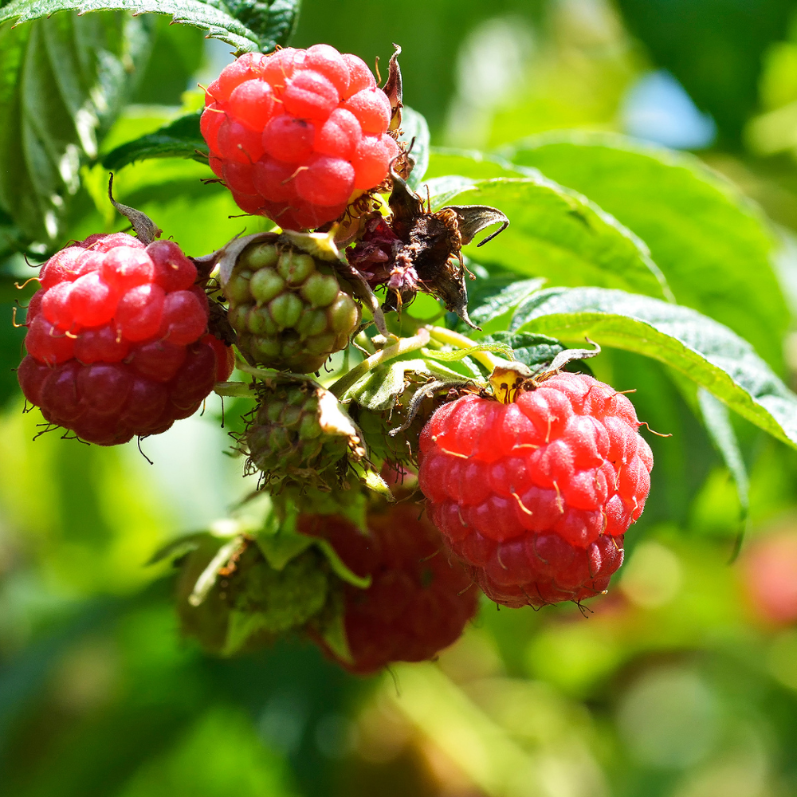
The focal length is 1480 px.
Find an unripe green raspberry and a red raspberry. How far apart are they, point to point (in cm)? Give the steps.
Unripe green raspberry: at (288, 308), depth ≈ 11.2 cm
Red raspberry: at (536, 488), depth ≈ 11.6 cm
Gap across the image ≈ 2.4 cm
Depth gap = 11.6 − 11.2 = 0.4 cm
Total distance = √(gap across the image² + depth gap²) = √(2.4² + 0.4²) = 2.4 cm
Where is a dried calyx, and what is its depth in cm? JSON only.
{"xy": [422, 248], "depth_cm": 12.0}
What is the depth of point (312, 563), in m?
0.145
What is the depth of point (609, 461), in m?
0.120
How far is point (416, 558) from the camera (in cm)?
15.0
